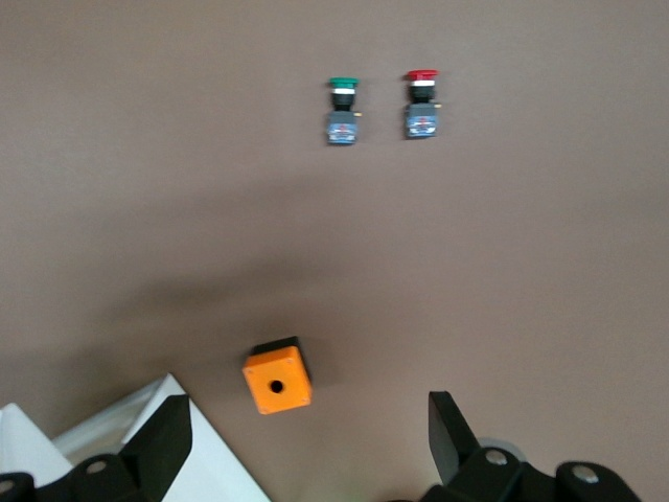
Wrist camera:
the orange box at (275, 368) side relative to gripper (left/right) ... left
fingers to the orange box at (275, 368) forward along the tool axis ... 37.9 cm
